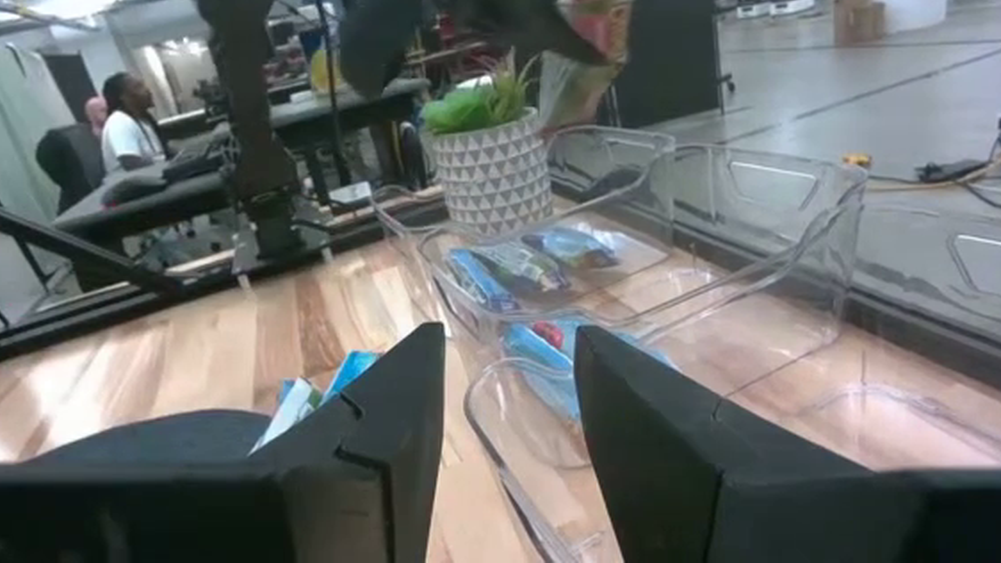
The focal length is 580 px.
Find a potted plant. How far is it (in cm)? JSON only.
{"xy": [483, 127], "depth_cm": 65.8}
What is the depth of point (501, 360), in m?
0.420
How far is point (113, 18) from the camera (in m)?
4.014
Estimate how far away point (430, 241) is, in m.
0.715
